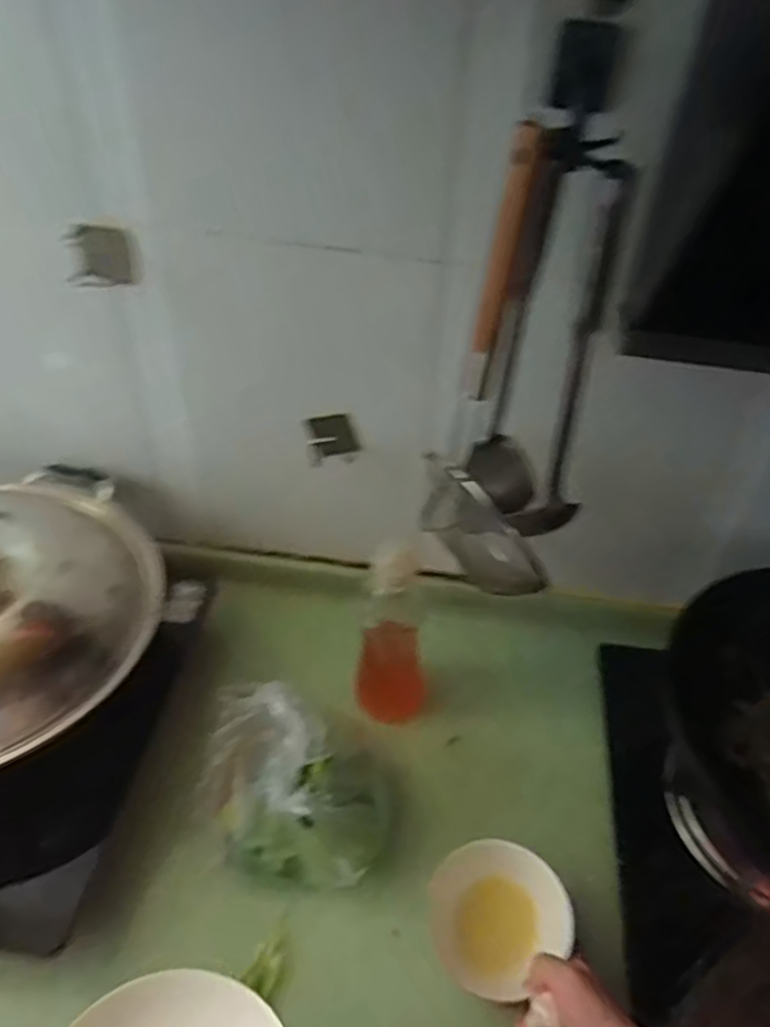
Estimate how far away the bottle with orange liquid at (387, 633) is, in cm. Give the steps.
Opposite edges: (391, 543), (390, 724)
Real size ≈ 18.1 cm
Apparent size = sqrt((391 - 390)^2 + (724 - 543)^2) = 181 px
Focal length ≈ 730 px
Distance = focal length * real size / apparent size = 730 * 18.1 / 181 = 73.0 cm
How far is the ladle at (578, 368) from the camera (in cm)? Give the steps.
Opposite edges: (635, 166), (535, 536)
Real size ≈ 29.7 cm
Apparent size = sqrt((635 - 535)^2 + (536 - 166)^2) = 383 px
Distance = focal length * real size / apparent size = 730 * 29.7 / 383 = 56.6 cm
